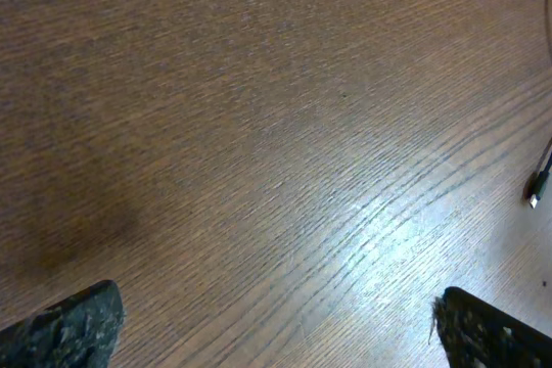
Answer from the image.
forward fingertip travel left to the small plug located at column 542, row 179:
5.6 in
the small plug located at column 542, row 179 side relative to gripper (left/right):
right
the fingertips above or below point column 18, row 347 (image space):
above
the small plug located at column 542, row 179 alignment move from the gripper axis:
7.2 in right, 1.1 in down
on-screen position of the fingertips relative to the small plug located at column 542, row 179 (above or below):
below
